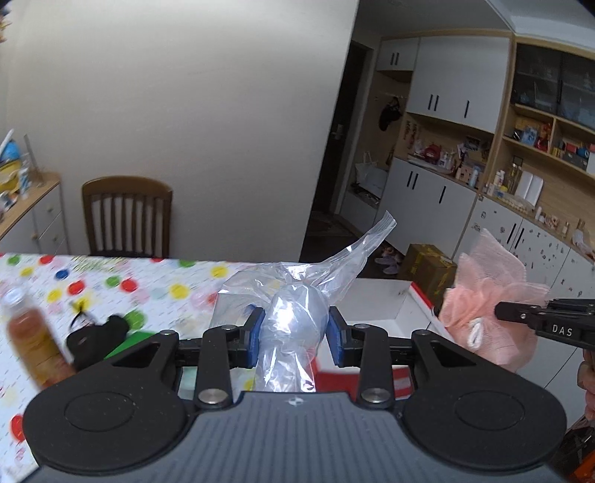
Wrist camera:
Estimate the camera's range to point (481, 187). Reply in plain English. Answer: Point (481, 187) is at a depth of 168.2 centimeters.
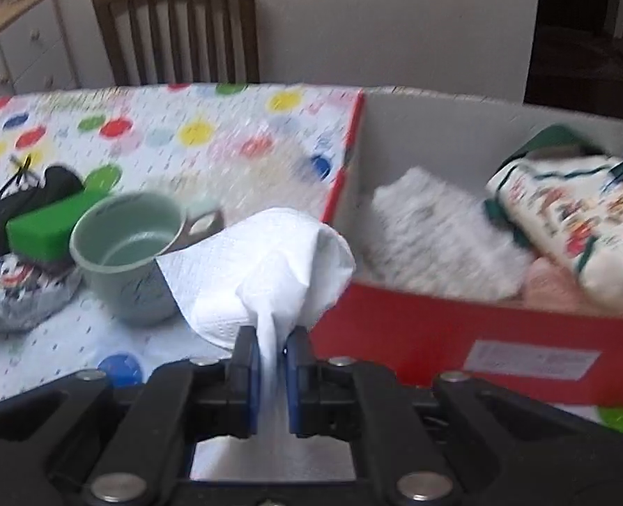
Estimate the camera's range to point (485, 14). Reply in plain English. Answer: Point (485, 14) is at a depth of 119.0 centimeters.
